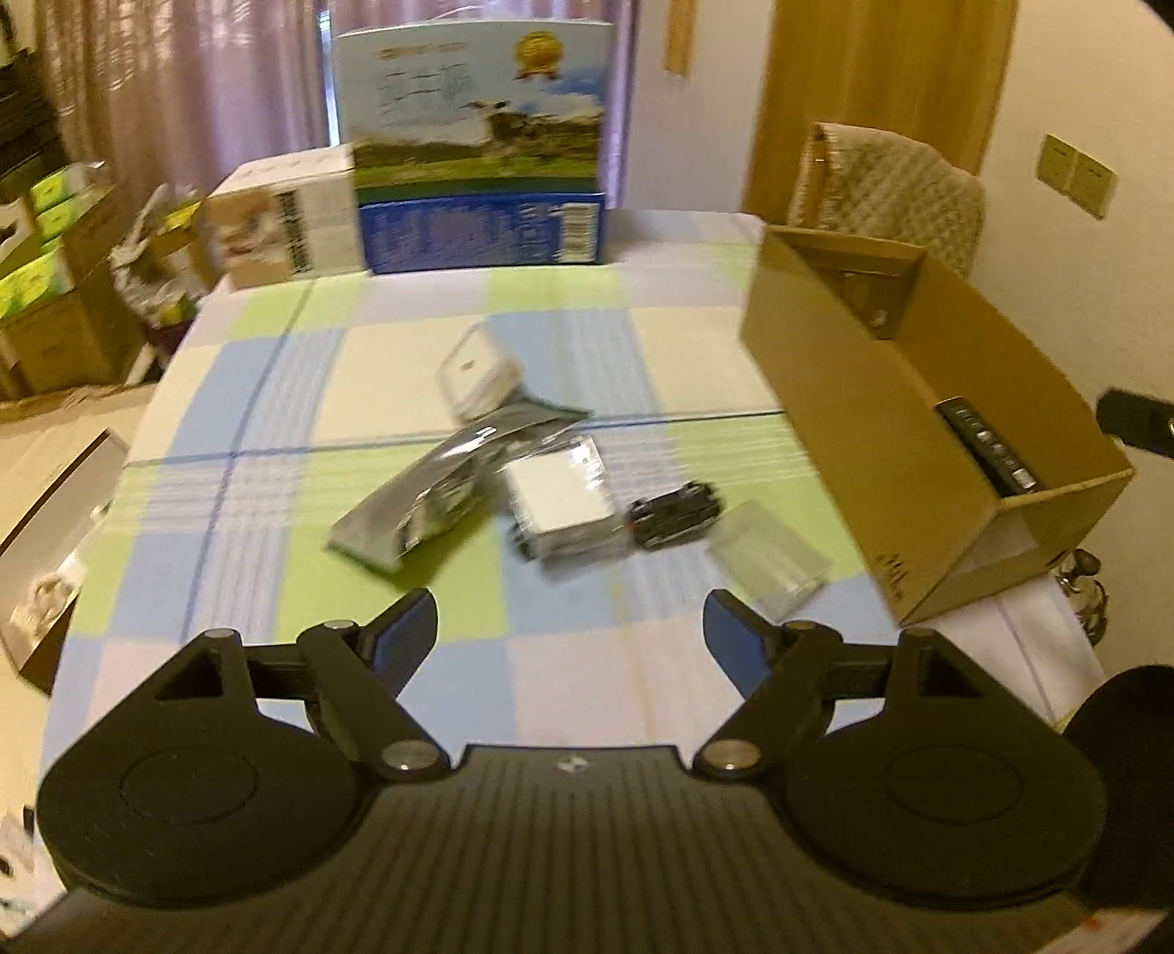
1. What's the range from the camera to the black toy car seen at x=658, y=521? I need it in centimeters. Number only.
36.3
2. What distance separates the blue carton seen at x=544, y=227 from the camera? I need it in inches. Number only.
23.1
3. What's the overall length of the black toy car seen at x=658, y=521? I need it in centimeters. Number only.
6.4
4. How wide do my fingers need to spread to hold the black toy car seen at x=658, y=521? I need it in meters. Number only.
0.033
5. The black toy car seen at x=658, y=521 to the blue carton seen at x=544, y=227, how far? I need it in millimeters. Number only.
394
